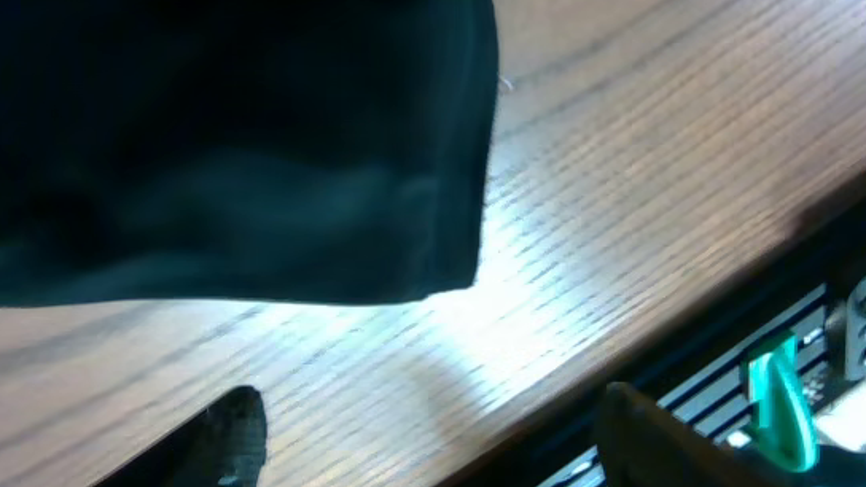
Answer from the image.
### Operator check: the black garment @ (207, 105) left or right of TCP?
Left.

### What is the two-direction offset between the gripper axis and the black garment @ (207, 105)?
1.8 inches to the left; 1.9 inches up.

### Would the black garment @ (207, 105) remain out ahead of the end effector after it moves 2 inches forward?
No.

